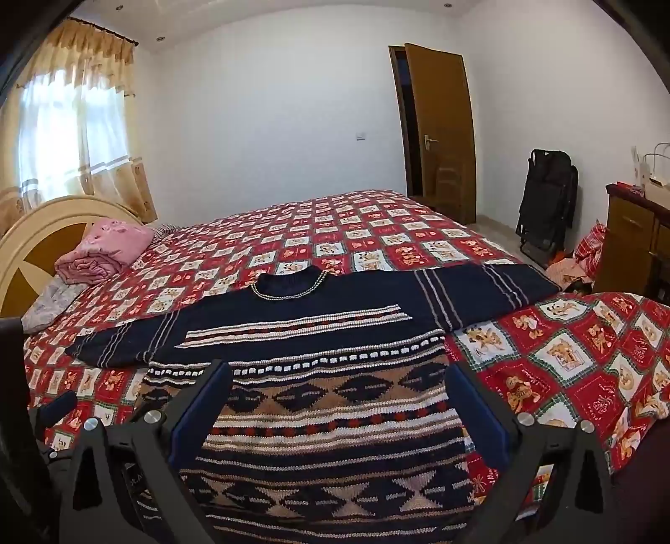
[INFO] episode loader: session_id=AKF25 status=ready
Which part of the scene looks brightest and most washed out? The curtained window
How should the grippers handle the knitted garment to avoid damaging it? Grip it gently, without snagging or stretching the knit
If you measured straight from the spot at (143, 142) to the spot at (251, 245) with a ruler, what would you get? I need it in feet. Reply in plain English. The spot at (251, 245) lies at a distance from the spot at (143, 142) of about 6.9 feet.
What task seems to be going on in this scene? A garment laid out on a bed seems about to be folded.
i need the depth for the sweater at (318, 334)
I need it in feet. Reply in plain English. Measured from the camera, the sweater at (318, 334) is 1.3 feet away.
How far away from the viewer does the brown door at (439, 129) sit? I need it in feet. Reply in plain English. The z-distance from the camera to the brown door at (439, 129) is 6.6 feet.
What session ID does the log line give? AKF25
